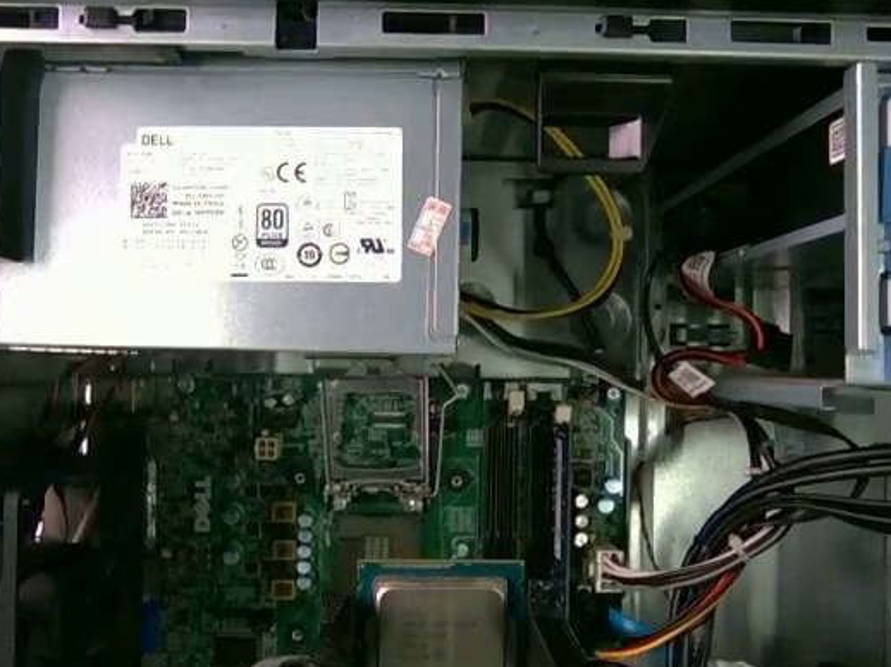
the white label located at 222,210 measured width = 42 millimetres
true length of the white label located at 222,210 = 76 millimetres
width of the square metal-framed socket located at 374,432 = 50 millimetres
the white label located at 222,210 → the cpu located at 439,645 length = 124 millimetres
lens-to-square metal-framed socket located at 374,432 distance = 324 millimetres
